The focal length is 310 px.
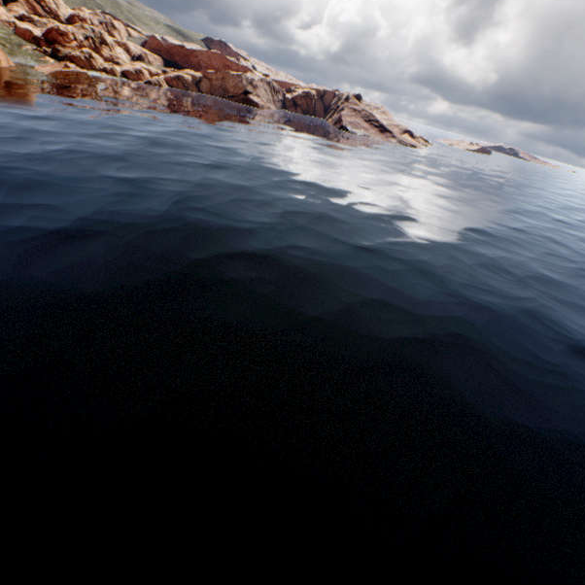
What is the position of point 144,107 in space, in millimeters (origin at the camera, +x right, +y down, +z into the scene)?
(-25669, -32008, 53778)

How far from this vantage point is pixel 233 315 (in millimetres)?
13822

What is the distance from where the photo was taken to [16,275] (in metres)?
12.8

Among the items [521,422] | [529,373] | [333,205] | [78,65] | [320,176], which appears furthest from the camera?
[78,65]

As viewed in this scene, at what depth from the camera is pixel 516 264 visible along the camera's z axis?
28224mm

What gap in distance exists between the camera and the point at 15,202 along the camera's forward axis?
17.7 m

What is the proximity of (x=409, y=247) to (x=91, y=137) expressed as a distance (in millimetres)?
33190

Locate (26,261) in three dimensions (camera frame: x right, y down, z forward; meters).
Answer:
(-11.83, -1.36, 13.66)

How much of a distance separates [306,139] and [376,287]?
55.8 metres

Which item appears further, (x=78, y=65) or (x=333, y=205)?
(x=78, y=65)

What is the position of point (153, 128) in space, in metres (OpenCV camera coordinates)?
(-18.58, -21.78, 41.36)

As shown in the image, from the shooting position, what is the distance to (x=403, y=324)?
16312 millimetres

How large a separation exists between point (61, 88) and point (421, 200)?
5974cm

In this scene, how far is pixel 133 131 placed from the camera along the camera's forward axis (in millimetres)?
37658

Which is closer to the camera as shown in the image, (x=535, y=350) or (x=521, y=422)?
(x=521, y=422)

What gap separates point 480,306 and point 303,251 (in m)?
11.8

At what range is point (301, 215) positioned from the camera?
86.9 feet

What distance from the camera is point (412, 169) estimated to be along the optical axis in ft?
206

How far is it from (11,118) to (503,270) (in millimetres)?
48957

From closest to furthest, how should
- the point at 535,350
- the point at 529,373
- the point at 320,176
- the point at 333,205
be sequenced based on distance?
the point at 529,373 → the point at 535,350 → the point at 333,205 → the point at 320,176

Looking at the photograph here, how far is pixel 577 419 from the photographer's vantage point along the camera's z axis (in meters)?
13.3

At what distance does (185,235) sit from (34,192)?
389 inches

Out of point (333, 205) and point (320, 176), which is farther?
point (320, 176)
